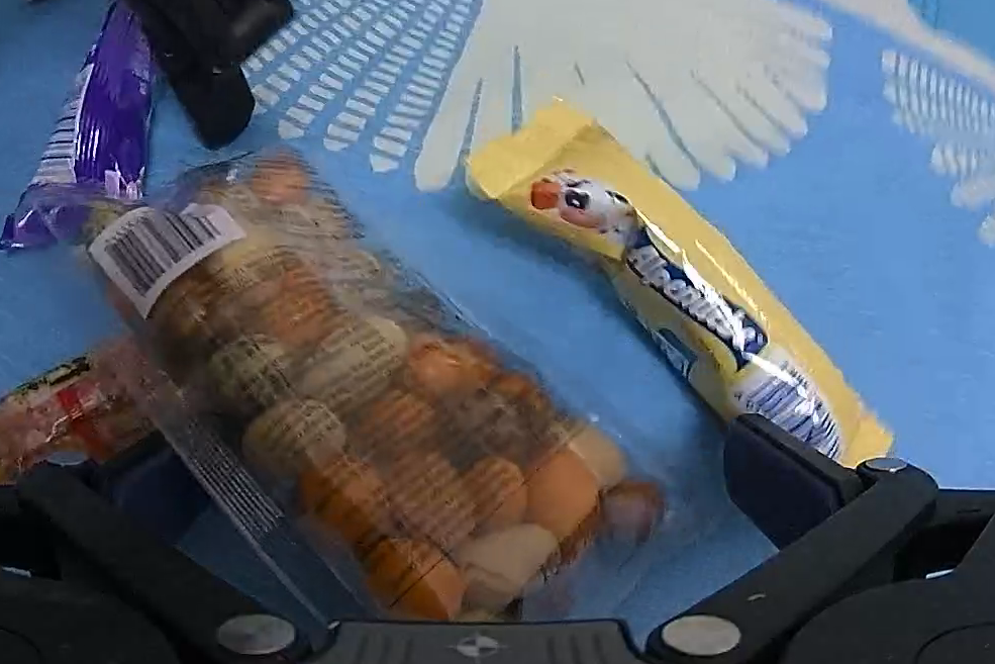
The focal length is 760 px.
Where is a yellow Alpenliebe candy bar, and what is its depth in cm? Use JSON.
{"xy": [558, 174], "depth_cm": 15.7}
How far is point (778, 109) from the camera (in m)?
0.236
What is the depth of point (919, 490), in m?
0.078
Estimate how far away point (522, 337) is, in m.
0.168
